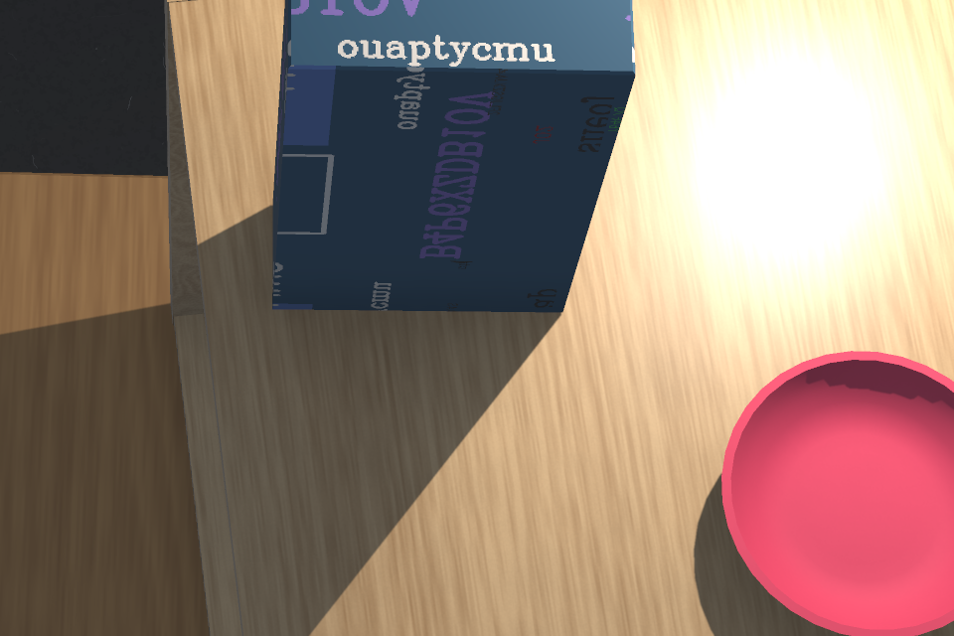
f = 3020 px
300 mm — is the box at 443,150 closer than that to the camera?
no
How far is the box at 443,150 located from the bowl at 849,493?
approx. 193 mm
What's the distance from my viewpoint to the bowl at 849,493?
approx. 959 mm
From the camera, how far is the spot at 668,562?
approx. 950 mm
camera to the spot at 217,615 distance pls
approx. 1225 mm
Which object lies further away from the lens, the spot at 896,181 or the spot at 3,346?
the spot at 3,346
